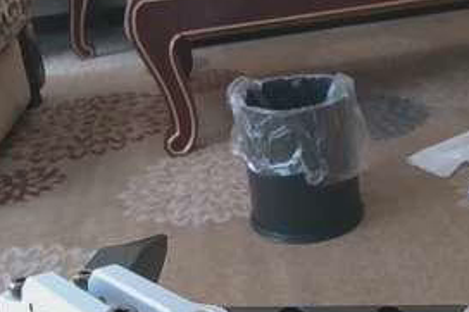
max dimension of the small black trash bin ... 0.34 m
estimated width of the small black trash bin ... 0.21 m
sensor-to-small black trash bin distance ... 1.21 m
